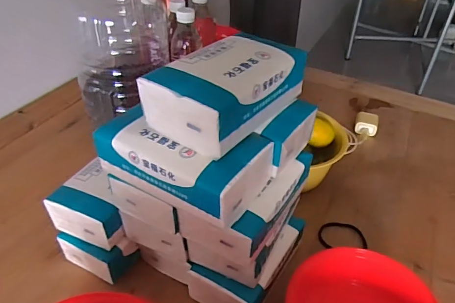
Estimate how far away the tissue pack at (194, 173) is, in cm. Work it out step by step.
Opposite edges: (103, 124), (259, 192)
Actual size ≈ 17.3 cm
Apparent size = sqrt((259 - 103)^2 + (192 - 124)^2) = 170 px
Focal length ≈ 380 px
Depth = focal length * actual size / apparent size = 380 * 17.3 / 170 = 38.7 cm
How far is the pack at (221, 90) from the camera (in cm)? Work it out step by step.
Opposite edges: (150, 127), (306, 55)
Actual size ≈ 17.1 cm
Apparent size = sqrt((306 - 150)^2 + (127 - 55)^2) = 172 px
Depth = focal length * actual size / apparent size = 380 * 17.1 / 172 = 37.8 cm
